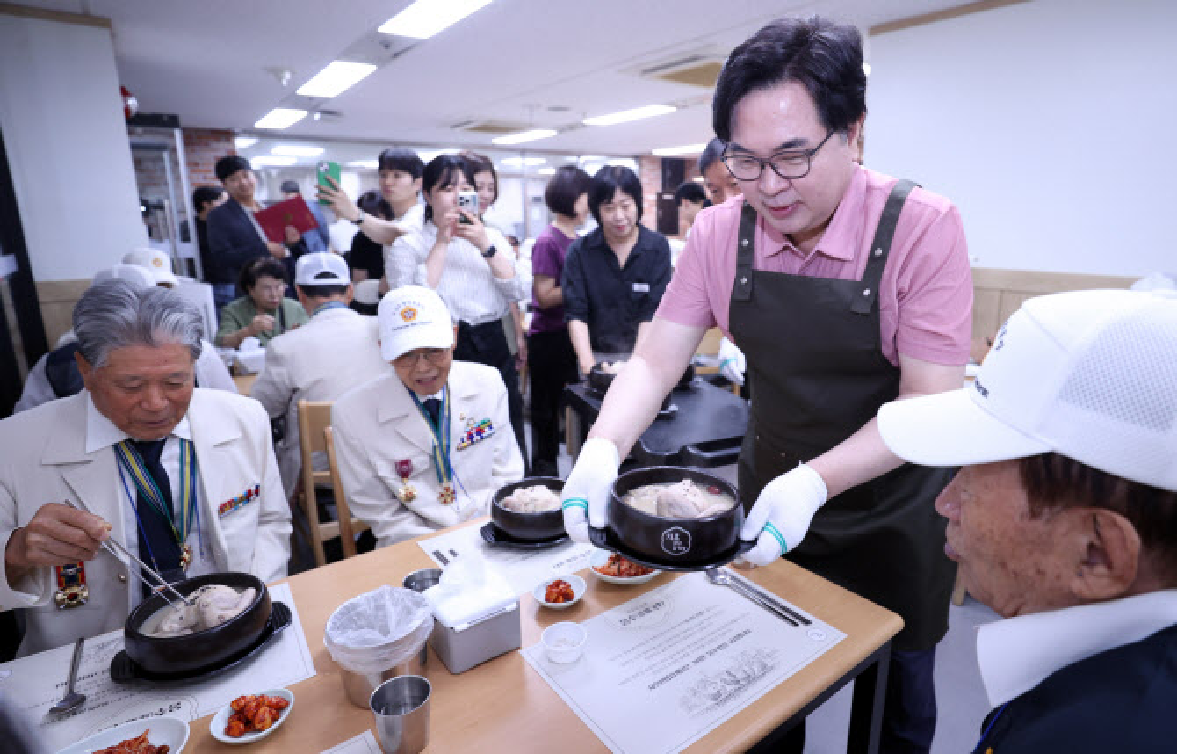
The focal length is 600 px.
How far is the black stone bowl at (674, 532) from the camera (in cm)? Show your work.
Edges: (606, 518), (744, 518)
Actual size across the line of sight: about 23.8 cm
Apparent size = 744 - 606 = 138 px
Distance = focal length * actual size / apparent size = 600 * 23.8 / 138 = 103.5 cm
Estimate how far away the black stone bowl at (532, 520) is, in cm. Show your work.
Edges: (489, 512), (562, 512)
Actual size across the line of sight: about 18.1 cm
Apparent size = 562 - 489 = 73 px
Distance = focal length * actual size / apparent size = 600 * 18.1 / 73 = 148.8 cm
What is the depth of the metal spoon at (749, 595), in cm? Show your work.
Edges: (709, 569), (800, 625)
Actual size across the line of sight: about 23.2 cm
Apparent size = sqrt((800 - 709)^2 + (625 - 569)^2) = 107 px
Distance = focal length * actual size / apparent size = 600 * 23.2 / 107 = 130.1 cm
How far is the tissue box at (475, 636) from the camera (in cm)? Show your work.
Edges: (429, 646), (521, 623)
Actual size across the line of sight: about 17.4 cm
Apparent size = sqrt((521 - 429)^2 + (646 - 623)^2) = 95 px
Distance = focal length * actual size / apparent size = 600 * 17.4 / 95 = 109.9 cm
